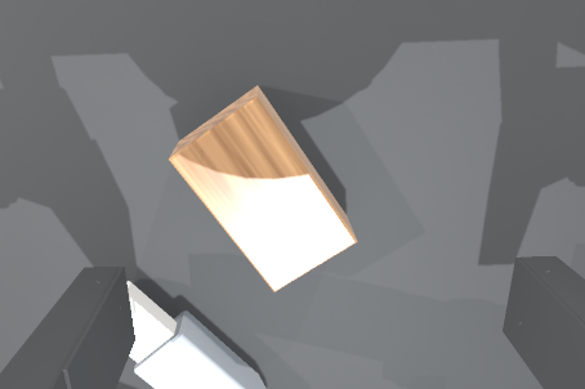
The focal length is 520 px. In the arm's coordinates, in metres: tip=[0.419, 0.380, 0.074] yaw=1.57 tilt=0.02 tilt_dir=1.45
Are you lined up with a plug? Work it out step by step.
Plug: pixel (195, 370)
Where the gripper would land: (311, 263)
Gap right in the picture: about -0.032 m
Gap up in the picture: about -0.025 m
Picture right, in the arm's axes = (cos(yaw), sin(yaw)) = (cos(1.57), sin(1.57)) = (0.001, 1.000)
Picture up, in the arm's axes = (-sin(yaw), cos(yaw)) = (-1.000, 0.001)
Move = gap right * picture right + gap up * picture up = -0.032 * (0.001, 1.000) + (-0.025) * (-1.000, 0.001) = (0.025, -0.032) m
New position = tip + move = (0.419, 0.380) + (0.025, -0.032) = (0.444, 0.348) m
Distance to move = sqrt(0.025^2 + (-0.032)^2) = 0.041 m
Lined up (within 0.02 m)? 0.041 >= 0.02, so no
